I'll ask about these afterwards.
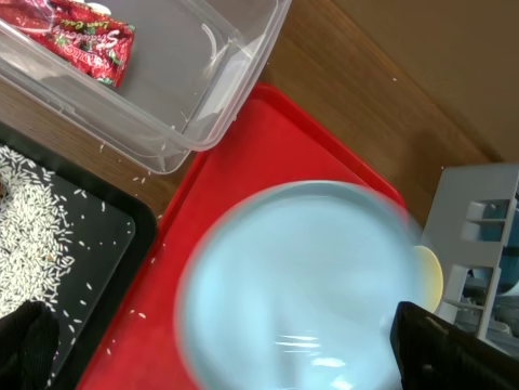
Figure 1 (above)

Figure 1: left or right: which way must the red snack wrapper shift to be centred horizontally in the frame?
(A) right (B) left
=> A
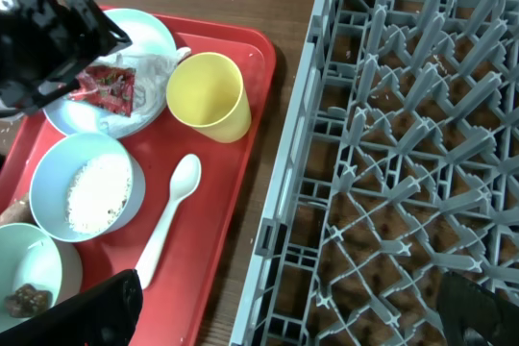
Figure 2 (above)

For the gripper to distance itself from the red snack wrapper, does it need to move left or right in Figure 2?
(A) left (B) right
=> B
